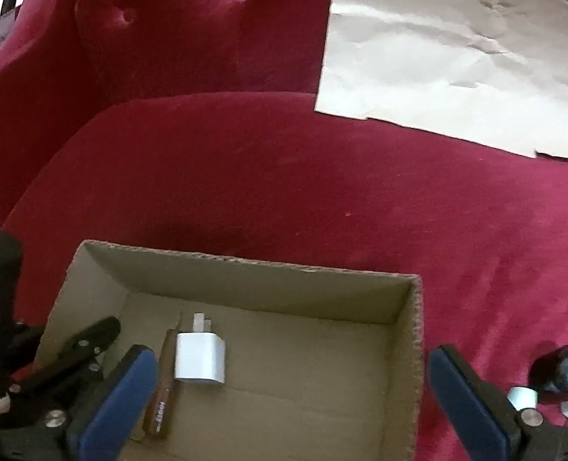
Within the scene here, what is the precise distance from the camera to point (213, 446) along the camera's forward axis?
170 millimetres

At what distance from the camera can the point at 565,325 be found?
17.5cm

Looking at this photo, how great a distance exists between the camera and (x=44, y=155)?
38.6cm

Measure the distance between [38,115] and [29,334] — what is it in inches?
14.55

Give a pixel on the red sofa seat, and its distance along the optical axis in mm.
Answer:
(462, 245), 228 mm

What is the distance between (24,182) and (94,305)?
1.012 ft

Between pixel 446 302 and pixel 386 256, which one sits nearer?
pixel 446 302

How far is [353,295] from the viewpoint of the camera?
17.3 cm

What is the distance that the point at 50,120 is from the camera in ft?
1.26

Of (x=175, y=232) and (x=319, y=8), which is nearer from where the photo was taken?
(x=175, y=232)

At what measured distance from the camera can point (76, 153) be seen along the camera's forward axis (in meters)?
0.38

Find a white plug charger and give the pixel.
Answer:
[201,357]

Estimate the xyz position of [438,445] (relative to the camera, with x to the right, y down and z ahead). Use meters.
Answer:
(0.094, 0.131, 0.154)

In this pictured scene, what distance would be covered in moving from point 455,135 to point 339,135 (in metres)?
0.12

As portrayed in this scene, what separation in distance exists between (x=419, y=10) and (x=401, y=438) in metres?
0.36

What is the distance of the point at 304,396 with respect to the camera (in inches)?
7.21

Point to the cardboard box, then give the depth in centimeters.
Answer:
(248, 390), 19.0 centimeters

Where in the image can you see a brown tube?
[159, 395]

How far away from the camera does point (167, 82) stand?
420 millimetres

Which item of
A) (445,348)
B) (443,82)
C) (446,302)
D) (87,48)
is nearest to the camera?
(445,348)

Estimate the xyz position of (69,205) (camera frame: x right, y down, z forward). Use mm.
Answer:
(-244, -31, 317)
